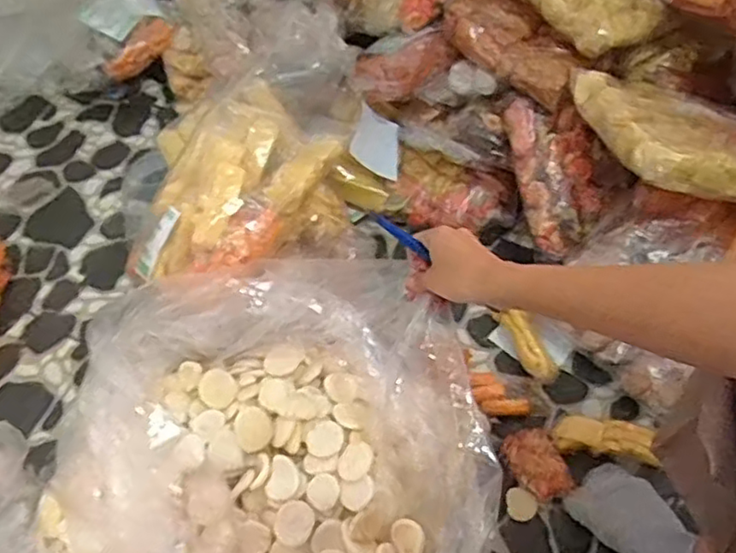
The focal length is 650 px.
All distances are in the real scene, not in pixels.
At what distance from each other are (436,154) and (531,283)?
1.571 feet

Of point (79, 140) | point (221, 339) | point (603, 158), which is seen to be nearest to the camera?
point (221, 339)

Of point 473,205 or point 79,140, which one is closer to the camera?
point 473,205

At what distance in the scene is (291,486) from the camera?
581 millimetres

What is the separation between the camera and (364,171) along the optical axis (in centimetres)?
86.4

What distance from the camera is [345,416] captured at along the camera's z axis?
23.96 inches

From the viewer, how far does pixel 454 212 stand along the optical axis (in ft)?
2.817

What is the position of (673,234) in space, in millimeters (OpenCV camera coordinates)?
(338, -46, 707)

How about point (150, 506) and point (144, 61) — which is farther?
point (144, 61)

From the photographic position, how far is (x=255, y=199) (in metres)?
0.732

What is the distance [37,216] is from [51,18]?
30.7 centimetres

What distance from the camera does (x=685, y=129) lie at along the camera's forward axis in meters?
0.668

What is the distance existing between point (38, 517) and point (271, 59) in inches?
23.16

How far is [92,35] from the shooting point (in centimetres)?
103.2

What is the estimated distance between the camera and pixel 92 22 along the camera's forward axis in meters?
1.036

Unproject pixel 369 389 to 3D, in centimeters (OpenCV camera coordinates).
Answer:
(0.2, 11.1, 63.6)

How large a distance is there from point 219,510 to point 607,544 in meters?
0.388

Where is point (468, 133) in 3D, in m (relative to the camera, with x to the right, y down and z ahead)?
(0.127, -0.179, 0.819)

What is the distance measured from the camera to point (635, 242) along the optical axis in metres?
0.718

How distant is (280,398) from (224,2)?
21.45 inches

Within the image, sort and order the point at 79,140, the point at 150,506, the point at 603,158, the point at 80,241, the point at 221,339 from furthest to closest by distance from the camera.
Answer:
the point at 79,140 > the point at 80,241 > the point at 603,158 > the point at 221,339 > the point at 150,506

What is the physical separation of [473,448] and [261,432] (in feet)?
0.674

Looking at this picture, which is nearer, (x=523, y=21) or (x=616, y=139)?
(x=616, y=139)
